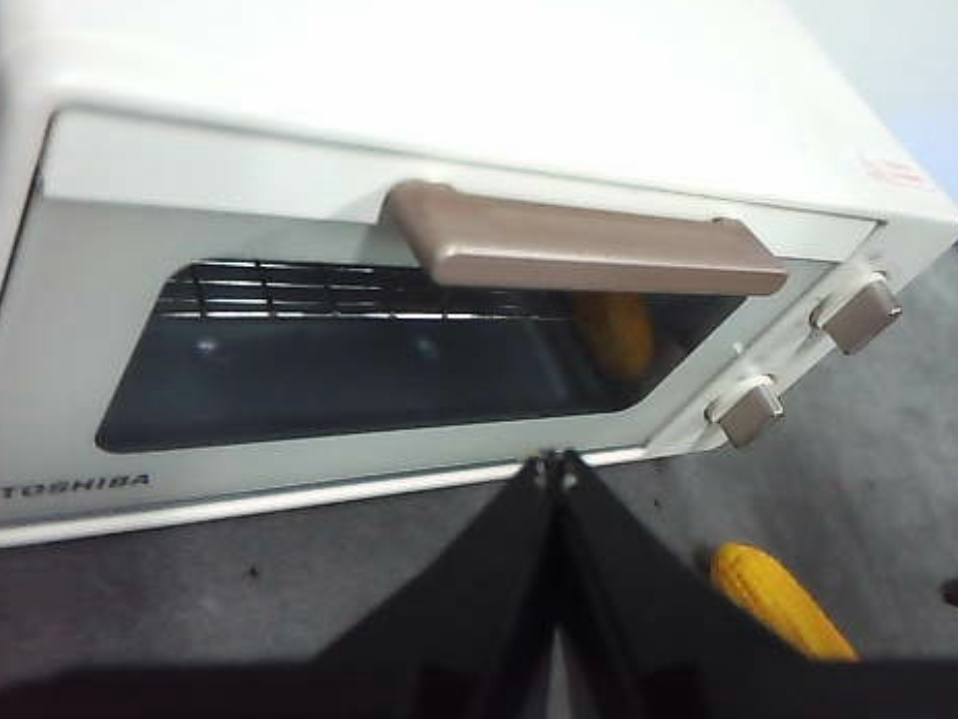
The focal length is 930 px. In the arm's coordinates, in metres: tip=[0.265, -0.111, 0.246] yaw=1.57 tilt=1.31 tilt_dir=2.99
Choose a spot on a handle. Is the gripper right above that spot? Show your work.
Handle: at (471, 240)
Going straight down, the gripper lands at: (464, 629)
Offset right in the image ≈ -0.004 m
Offset up in the image ≈ 0.105 m
Image right, in the arm's axes = (cos(yaw), sin(yaw)) = (cos(1.57), sin(1.57)) = (0.001, 1.000)
Image up, in the arm's axes = (-sin(yaw), cos(yaw)) = (-1.000, 0.001)
Move = offset right × image right + offset up × image up = -0.004 × (0.001, 1.000) + 0.105 × (-1.000, 0.001) = (-0.105, -0.004) m
Target = tip + move = (0.265, -0.111) + (-0.105, -0.004) = (0.160, -0.115) m
Distance to move = √((-0.105)² + (-0.004)²) = 0.105 m
Lined up (within 0.02 m)? 0.105 ≥ 0.02, so no
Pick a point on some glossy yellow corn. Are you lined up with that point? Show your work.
Glossy yellow corn: at (748, 575)
Going straight down, the gripper lands at: (464, 629)
Offset right in the image ≈ 0.224 m
Offset up in the image ≈ 0.197 m
Image right, in the arm's axes = (cos(yaw), sin(yaw)) = (cos(1.57), sin(1.57)) = (0.001, 1.000)
Image up, in the arm's axes = (-sin(yaw), cos(yaw)) = (-1.000, 0.001)
Move = offset right × image right + offset up × image up = 0.224 × (0.001, 1.000) + 0.197 × (-1.000, 0.001) = (-0.197, 0.224) m
Target = tip + move = (0.265, -0.111) + (-0.197, 0.224) = (0.068, 0.113) m
Distance to move = √((-0.197)² + 0.224²) = 0.298 m
Lined up (within 0.02 m)? 0.298 ≥ 0.02, so no
